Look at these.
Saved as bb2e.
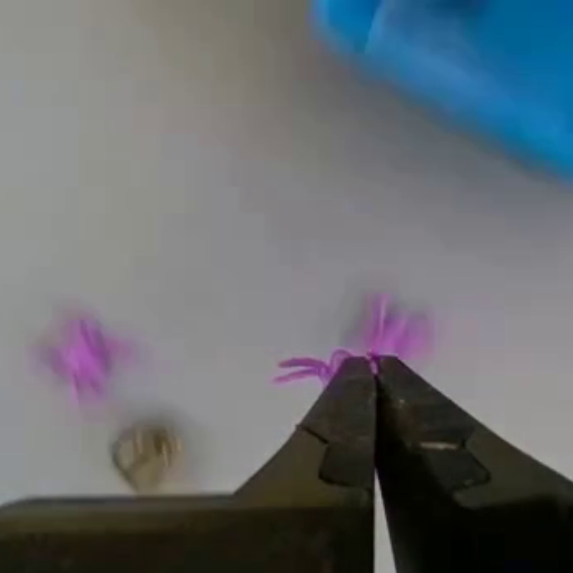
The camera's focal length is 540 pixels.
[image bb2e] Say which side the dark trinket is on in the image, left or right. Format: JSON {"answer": "left"}
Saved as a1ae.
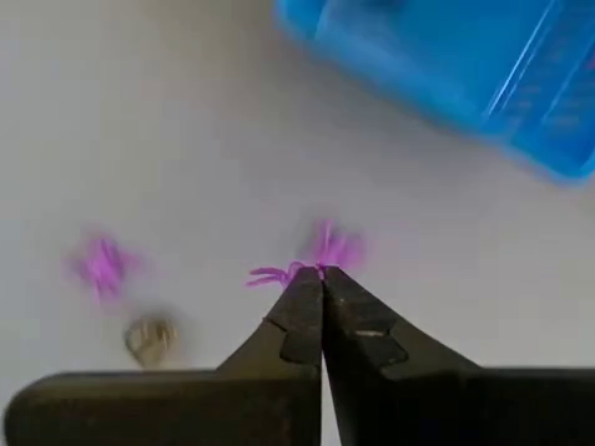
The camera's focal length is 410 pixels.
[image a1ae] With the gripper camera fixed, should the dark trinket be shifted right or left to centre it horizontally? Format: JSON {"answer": "right"}
